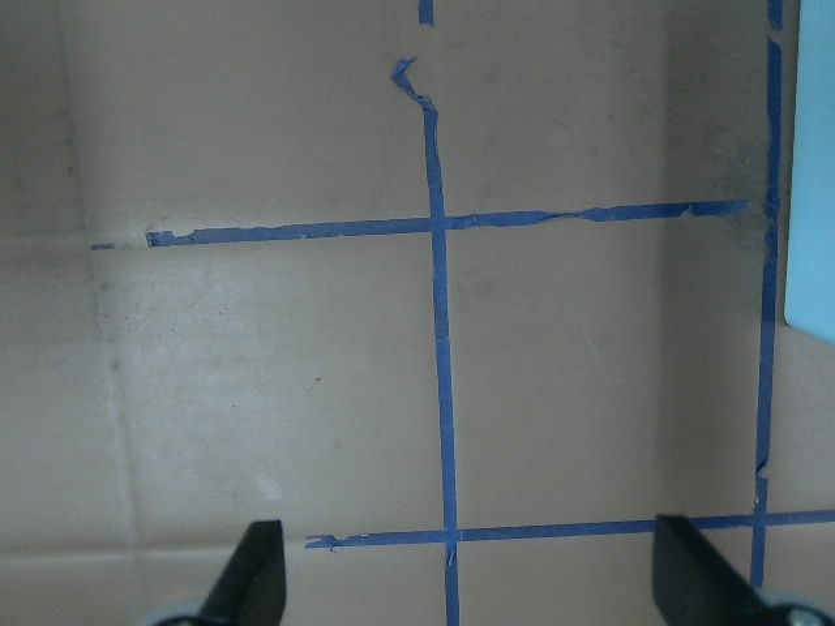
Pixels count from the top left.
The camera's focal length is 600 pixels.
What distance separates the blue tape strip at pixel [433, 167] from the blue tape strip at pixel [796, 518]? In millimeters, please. My estimate is 390 millimetres.
